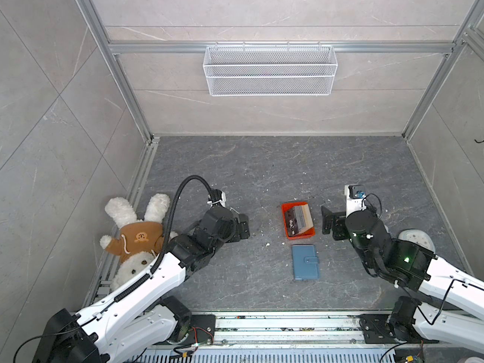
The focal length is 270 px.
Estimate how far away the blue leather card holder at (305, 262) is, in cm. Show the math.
Physical size ≈ 11.4 cm
Opposite edges: (305, 243), (305, 280)
Size in pixels = 280 − 243 = 37 px
Depth = focal length × physical size ÷ size in pixels = 270 × 11.4 ÷ 37 = 83.2 cm
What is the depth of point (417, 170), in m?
1.18
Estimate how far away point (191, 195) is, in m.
1.03
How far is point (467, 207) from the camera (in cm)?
95.5
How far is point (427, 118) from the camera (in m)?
1.17
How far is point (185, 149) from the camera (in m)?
1.18
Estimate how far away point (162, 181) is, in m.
1.08
